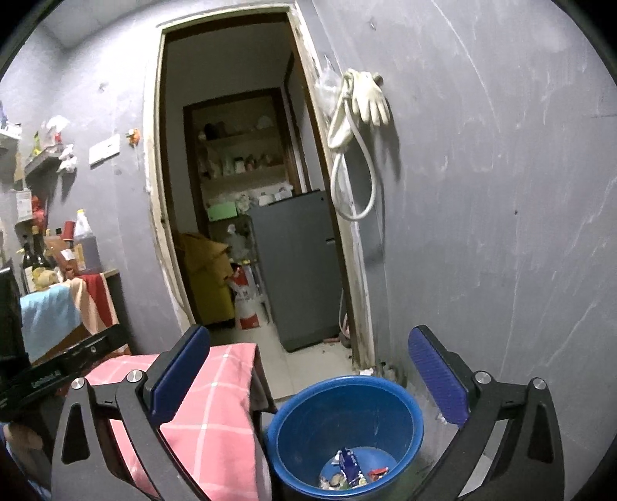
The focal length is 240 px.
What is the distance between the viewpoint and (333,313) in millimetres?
1349

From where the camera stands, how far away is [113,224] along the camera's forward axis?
703 mm

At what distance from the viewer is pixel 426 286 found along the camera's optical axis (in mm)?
684

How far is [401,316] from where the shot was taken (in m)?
0.877

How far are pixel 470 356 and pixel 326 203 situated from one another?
3.394 ft

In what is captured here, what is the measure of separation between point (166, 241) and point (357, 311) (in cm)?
83.2

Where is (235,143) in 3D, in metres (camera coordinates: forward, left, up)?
(1.968, 0.658, 1.052)

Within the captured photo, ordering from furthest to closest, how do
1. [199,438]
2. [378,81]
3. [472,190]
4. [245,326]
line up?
[245,326] > [378,81] > [472,190] > [199,438]

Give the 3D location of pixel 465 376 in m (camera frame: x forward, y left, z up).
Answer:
(0.063, -0.058, -0.044)

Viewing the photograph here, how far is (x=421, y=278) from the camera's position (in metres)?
0.705

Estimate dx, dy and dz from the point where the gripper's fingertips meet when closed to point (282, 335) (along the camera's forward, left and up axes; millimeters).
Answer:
(1168, 137, -416)

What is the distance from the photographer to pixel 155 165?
0.735 m

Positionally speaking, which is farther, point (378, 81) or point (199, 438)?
point (378, 81)

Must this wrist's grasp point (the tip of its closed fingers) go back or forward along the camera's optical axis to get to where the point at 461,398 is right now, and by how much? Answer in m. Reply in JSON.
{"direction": "back", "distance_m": 0.072}

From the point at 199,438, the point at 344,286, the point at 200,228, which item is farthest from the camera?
the point at 200,228

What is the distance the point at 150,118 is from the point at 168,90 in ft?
4.307

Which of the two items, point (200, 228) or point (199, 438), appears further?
point (200, 228)

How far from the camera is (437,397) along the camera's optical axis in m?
0.074

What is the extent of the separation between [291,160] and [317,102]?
1.210 metres

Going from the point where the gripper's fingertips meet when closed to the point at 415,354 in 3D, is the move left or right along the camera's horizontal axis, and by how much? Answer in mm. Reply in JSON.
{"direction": "right", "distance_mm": 54}

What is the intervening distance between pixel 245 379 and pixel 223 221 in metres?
1.688

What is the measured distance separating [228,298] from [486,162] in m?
1.787

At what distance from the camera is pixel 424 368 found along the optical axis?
0.090 m

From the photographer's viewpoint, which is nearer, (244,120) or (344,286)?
(344,286)

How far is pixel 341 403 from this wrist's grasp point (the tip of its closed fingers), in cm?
44.2

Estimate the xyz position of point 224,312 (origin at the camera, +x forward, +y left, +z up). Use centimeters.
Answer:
(176.6, 64.4, -44.5)

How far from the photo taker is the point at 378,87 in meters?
0.619
